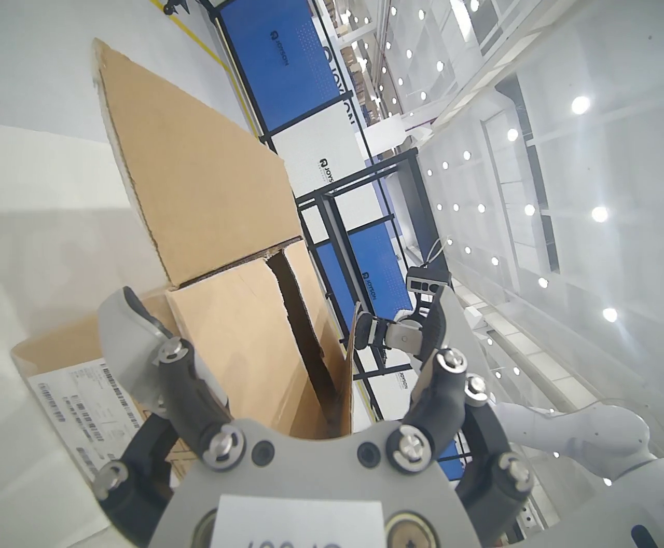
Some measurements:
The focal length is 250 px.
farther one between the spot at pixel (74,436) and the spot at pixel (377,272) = The spot at pixel (377,272)
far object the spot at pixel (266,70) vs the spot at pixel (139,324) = The spot at pixel (266,70)
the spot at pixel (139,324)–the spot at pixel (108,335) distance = 1.2 cm
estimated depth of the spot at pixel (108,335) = 8.5 cm
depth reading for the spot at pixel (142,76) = 11.2 cm
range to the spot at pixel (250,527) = 5.0 cm
